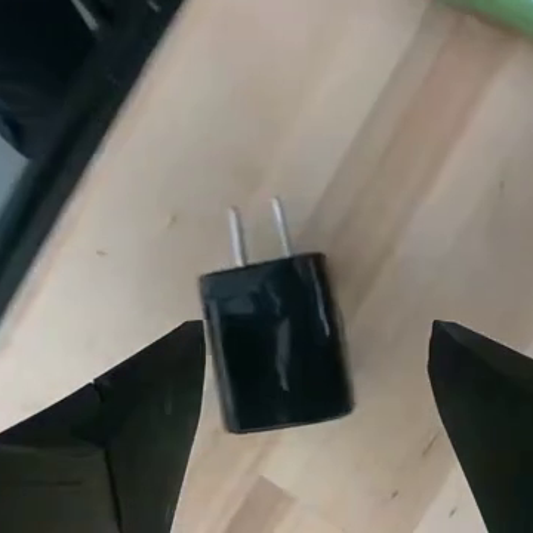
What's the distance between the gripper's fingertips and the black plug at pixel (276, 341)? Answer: About 1.2 centimeters.
